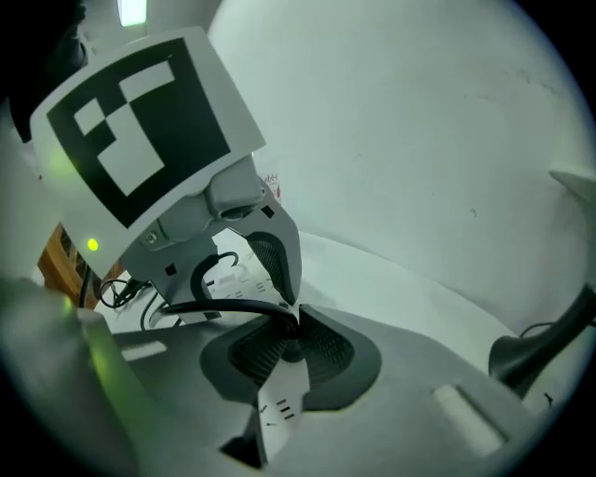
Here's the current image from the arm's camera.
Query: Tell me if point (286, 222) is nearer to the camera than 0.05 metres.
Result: no
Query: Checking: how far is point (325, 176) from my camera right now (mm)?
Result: about 269 millimetres
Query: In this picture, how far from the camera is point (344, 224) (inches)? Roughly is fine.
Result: about 11 inches
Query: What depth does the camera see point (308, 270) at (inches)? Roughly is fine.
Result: about 9 inches
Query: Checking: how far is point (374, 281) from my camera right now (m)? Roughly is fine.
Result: about 0.19 metres
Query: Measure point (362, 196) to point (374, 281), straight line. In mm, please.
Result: about 143 millimetres
